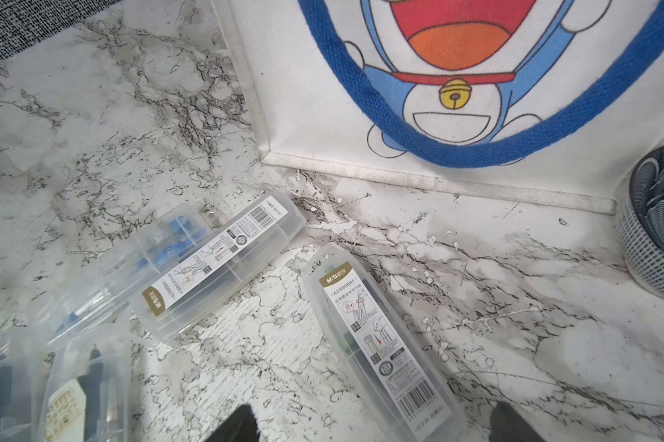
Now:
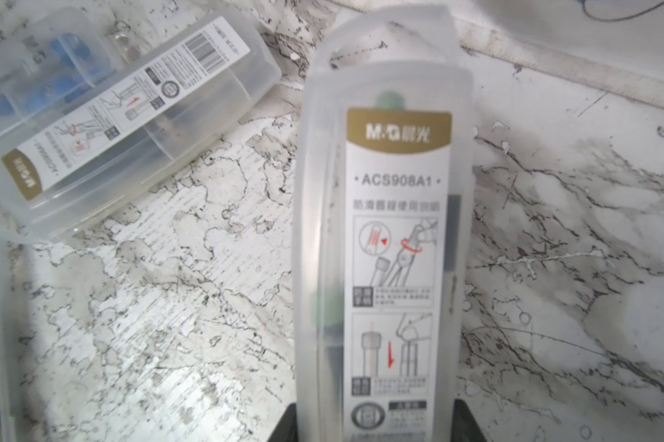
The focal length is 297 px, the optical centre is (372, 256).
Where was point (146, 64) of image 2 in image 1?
[227, 227]
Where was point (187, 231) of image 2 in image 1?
[247, 327]
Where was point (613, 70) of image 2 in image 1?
[519, 189]
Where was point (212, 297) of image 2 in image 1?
[264, 371]
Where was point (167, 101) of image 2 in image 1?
[239, 247]
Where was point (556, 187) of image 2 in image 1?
[496, 266]
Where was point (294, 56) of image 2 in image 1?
[313, 209]
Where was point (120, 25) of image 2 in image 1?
[208, 206]
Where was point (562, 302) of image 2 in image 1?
[515, 347]
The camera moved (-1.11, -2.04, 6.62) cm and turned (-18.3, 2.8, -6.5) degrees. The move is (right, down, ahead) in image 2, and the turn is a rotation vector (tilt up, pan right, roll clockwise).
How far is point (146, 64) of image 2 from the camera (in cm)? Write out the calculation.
Match in image 1: (227, 227)
Lens distortion: small, but non-square pixels can throw off triangulation
Depth ≈ 13.4 cm
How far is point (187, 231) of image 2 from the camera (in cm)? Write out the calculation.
Match in image 1: (247, 327)
Lens distortion: small
Corrected for the turn = (247, 327) rotated by (18.3, -2.8, 6.5) degrees = (230, 216)
Parallax in x = 230 − 187 = 43 px
Pixels from centre = 230 − 372 = -142 px
Depth = (focal length × move right − pixels from centre × move ahead) ÷ parallax = (297 × (-1.11) − (-142) × 6.62) ÷ 43 = (-329.67 − (-940.04)) ÷ 43 = 610.37 ÷ 43 = 14.2 cm
